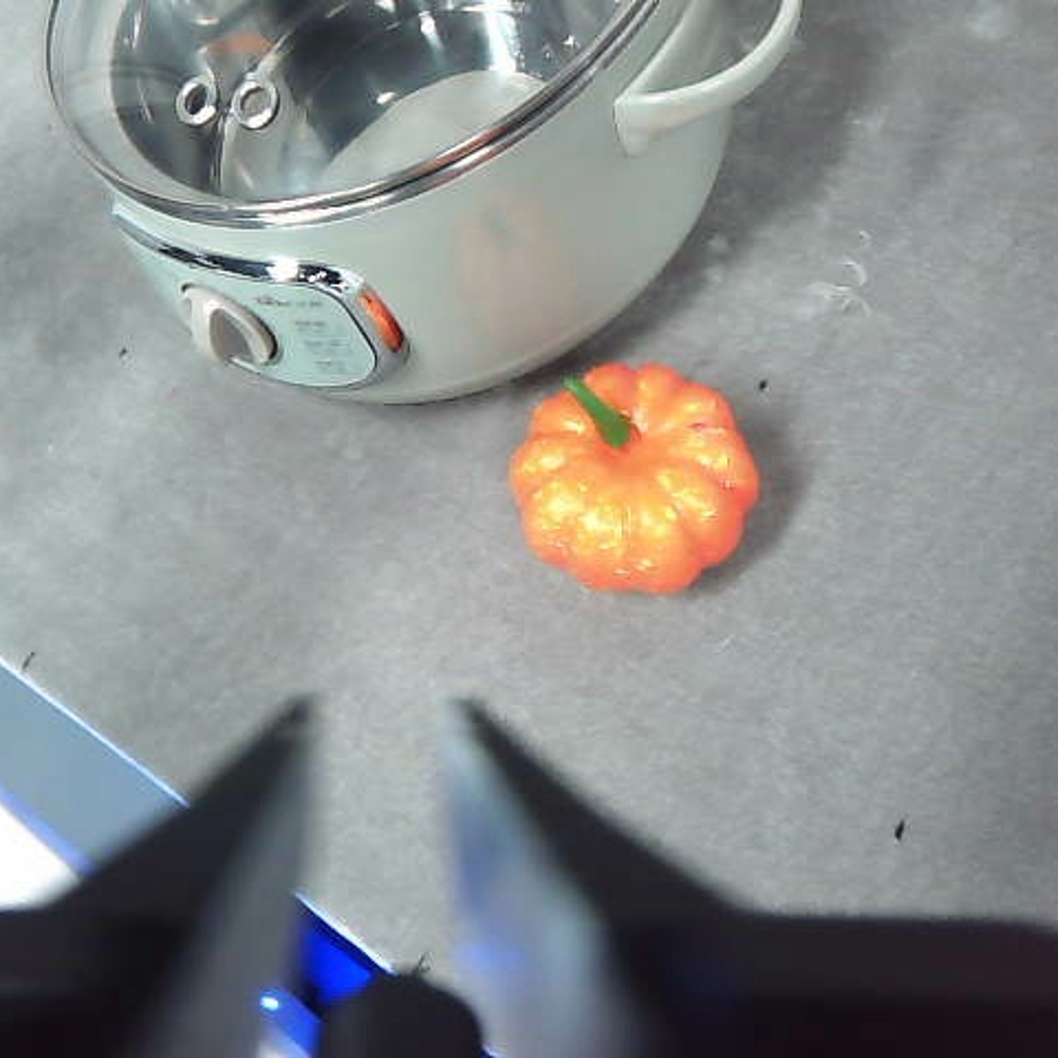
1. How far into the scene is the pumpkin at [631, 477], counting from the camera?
Roughly 329 millimeters from the viewpoint.
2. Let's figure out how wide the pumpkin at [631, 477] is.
Looks like 82 millimeters.
